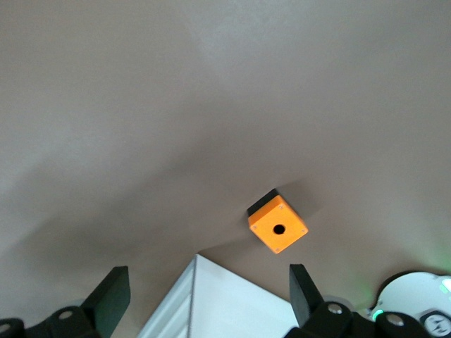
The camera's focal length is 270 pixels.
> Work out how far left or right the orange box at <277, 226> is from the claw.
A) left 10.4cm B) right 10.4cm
B
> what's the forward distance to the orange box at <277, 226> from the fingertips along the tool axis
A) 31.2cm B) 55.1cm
A
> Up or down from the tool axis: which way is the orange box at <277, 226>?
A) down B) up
A
